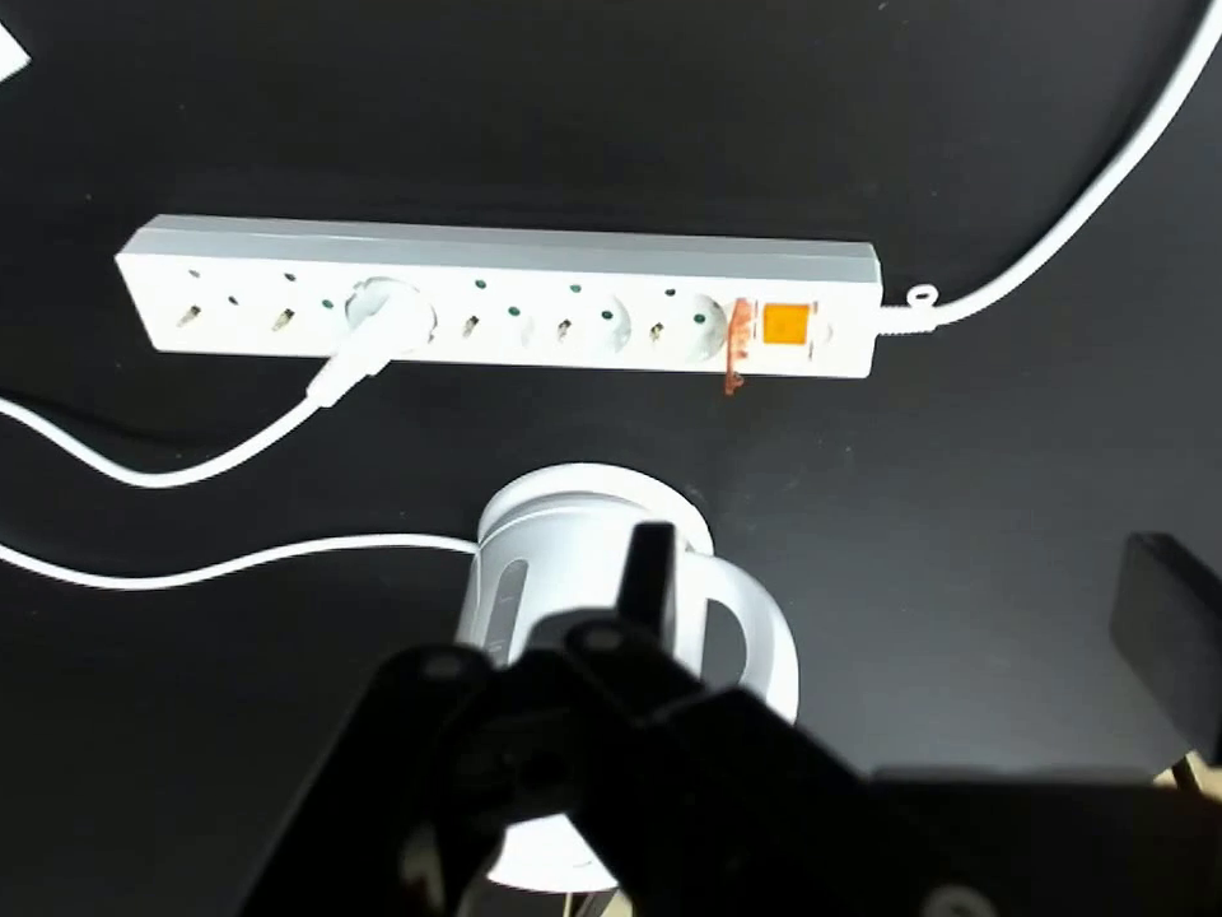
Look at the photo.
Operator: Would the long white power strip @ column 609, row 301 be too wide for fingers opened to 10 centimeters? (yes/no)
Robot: no
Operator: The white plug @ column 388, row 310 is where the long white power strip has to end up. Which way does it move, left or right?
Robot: left
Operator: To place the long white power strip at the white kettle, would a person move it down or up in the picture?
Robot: down
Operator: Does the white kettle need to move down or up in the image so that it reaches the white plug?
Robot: up
